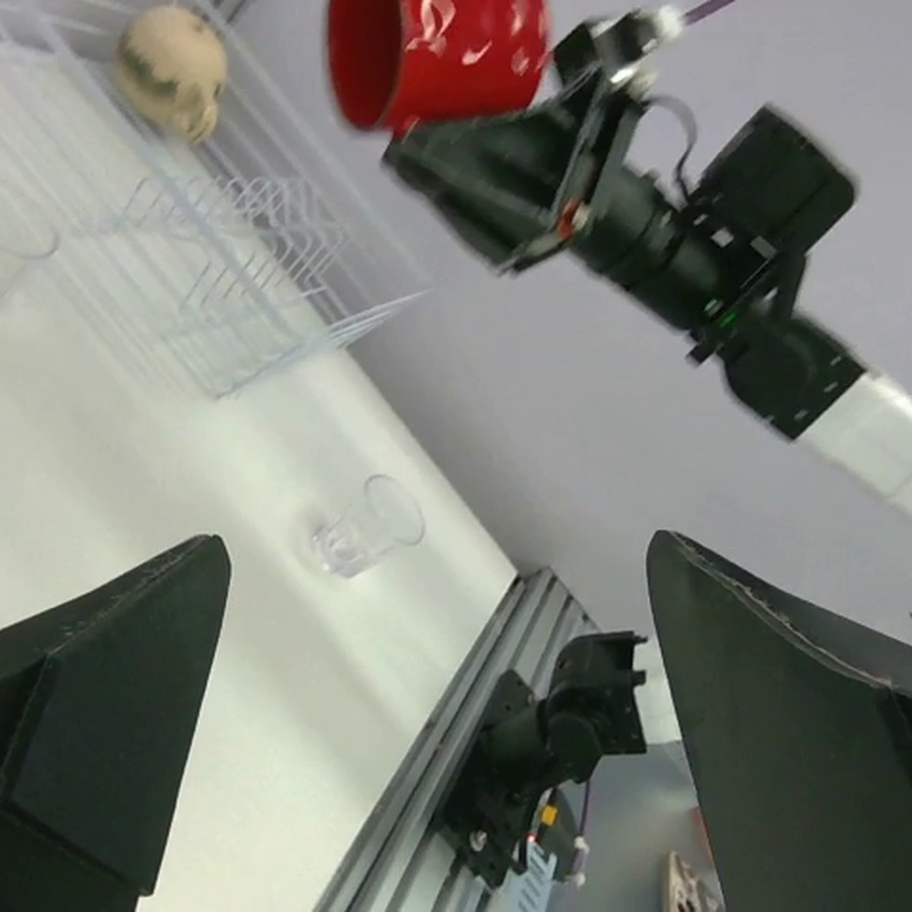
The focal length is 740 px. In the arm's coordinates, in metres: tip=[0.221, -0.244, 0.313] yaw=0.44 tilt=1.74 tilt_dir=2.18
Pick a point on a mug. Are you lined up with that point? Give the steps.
Mug: pixel (409, 61)
Spot straight below the gripper: left of the image
Offset right in the image ≈ -0.045 m (as if seen from straight overhead; perspective puts the point's pixel right of the landing spot)
Offset up in the image ≈ 0.253 m
Image right, in the arm's axes = (cos(yaw), sin(yaw)) = (cos(0.44), sin(0.44)) = (0.905, 0.426)
Image up, in the arm's axes = (-sin(yaw), cos(yaw)) = (-0.426, 0.905)
Move = offset right × image right + offset up × image up = -0.045 × (0.905, 0.426) + 0.253 × (-0.426, 0.905) = (-0.149, 0.210) m
Goal = tip + move = (0.221, -0.244) + (-0.149, 0.210) = (0.072, -0.034) m
Length of the move = √((-0.149)² + 0.210²) = 0.257 m
Lined up (within 0.02 m)? 0.257 ≥ 0.02, so no
